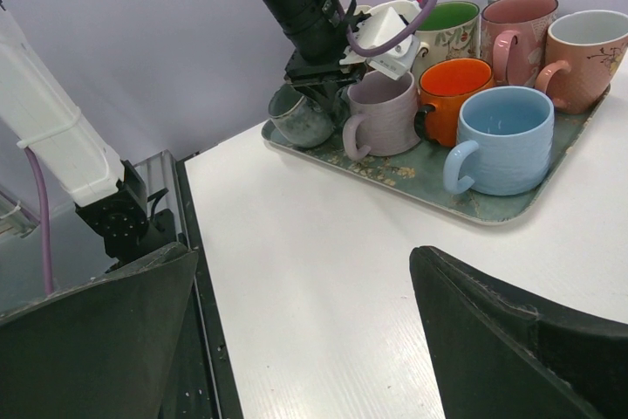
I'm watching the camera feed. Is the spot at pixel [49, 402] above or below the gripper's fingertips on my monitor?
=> The spot at pixel [49, 402] appears below the gripper's fingertips in the photo.
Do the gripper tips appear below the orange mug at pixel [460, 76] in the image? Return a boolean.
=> True.
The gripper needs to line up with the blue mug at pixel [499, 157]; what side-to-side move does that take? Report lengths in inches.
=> For the fingers to line up with the blue mug at pixel [499, 157], the hand should shift 8.0 in to the right.
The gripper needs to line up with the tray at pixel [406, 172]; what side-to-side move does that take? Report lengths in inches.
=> For the fingers to line up with the tray at pixel [406, 172], the hand should shift 5.3 in to the right.
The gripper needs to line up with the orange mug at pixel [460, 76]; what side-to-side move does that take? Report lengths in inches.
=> For the fingers to line up with the orange mug at pixel [460, 76], the hand should shift 7.9 in to the right.
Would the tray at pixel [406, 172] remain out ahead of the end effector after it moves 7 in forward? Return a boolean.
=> True
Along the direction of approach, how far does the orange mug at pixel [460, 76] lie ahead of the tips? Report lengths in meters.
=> Ignoring sideways offset, the orange mug at pixel [460, 76] is ahead of the fingertips along the gripper's axis by 0.363 m.
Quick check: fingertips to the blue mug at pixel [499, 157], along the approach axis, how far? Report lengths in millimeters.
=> In the pointing direction, the distance still to close between the jaws and the blue mug at pixel [499, 157] is 210 mm.
